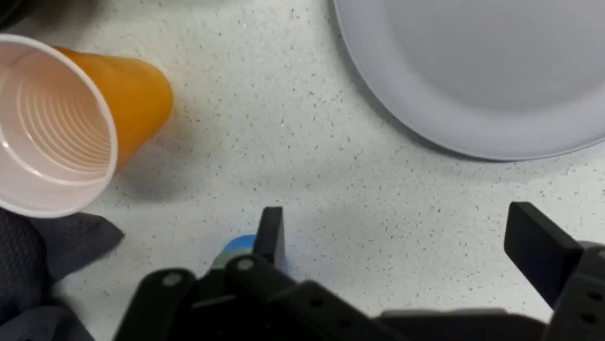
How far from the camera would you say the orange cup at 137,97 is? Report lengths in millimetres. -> ~250 mm
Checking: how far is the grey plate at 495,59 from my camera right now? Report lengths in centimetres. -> ~28.8 cm
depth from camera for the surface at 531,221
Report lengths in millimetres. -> ~139 mm
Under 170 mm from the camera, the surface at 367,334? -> Yes
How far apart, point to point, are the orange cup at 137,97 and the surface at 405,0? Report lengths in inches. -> ~7.3 in
